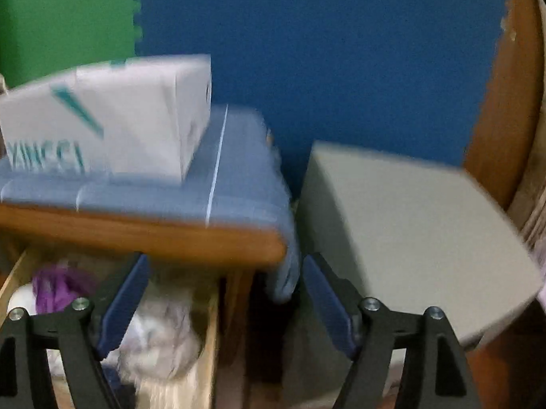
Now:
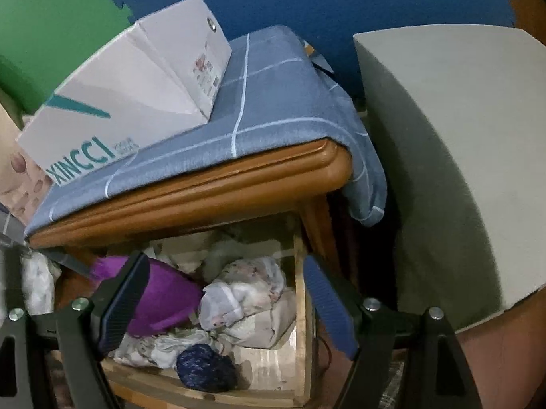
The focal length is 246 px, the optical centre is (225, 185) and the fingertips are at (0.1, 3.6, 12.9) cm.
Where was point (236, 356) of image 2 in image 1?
[137, 384]
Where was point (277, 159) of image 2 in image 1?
[238, 229]
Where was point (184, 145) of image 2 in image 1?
[161, 190]
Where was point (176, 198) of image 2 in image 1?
[139, 232]
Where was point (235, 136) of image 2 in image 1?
[210, 200]
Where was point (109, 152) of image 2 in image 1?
[80, 162]
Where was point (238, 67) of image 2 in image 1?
[214, 135]
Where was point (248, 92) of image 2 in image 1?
[221, 164]
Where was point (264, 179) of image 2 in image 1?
[221, 242]
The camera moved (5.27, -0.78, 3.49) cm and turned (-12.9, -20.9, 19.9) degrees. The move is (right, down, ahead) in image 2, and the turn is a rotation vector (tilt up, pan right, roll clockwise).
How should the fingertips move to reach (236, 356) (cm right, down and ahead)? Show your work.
In image 1: (137, 384)
Lens distortion: too large to triangulate
Depth by eye ≈ 27.1 cm
Right of the camera ≈ 1.4 cm
Down from the camera ≈ 22.9 cm
Offset = (right, down, depth) - fingertips = (1.4, 22.9, 27.1) - (0.1, 3.6, 12.9) = (1.3, 19.3, 14.2) cm
If I closed now, would that point be between the fingertips? no
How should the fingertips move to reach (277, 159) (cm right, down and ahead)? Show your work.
In image 1: (238, 229)
Lens distortion: small
Without the rotation = (238, 229) rotated by (12.9, 20.9, -19.9) degrees = (338, 151)
Parallax in x = 338 - 277 = 61 px
Pixels from centre = 338 - 225 = 113 px
Depth = (focal length · move right - pixels from centre · move ahead) / parallax = (246 · 5.27 - 113 · 3.49) / 61 = (1296.42 - 394.37) / 61 = 902.05 / 61 = 14.8 cm
Right of the camera ≈ 3.3 cm
Down from the camera ≈ -1.6 cm
Offset = (right, down, depth) - fingertips = (3.3, -1.6, 14.8) - (0.1, 3.6, 12.9) = (3.2, -5.2, 1.9) cm
If I closed now, would that point be between the fingertips? no
